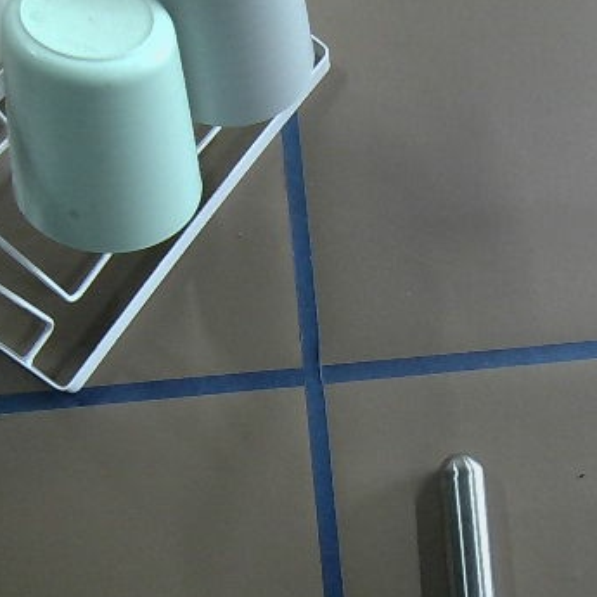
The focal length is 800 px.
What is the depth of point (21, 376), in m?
0.410
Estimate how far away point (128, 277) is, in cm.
41.8
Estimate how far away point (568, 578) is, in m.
0.420
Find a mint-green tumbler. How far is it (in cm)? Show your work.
Location: (106, 173)
Endpoints: (10, 127), (189, 114)
Span in the image = sqrt((189 - 10)^2 + (127 - 114)^2) = 179 px
Real span: about 6.4 cm
Depth = focal length * real span / span in the image = 800 * 6.4 / 179 = 28.6 cm
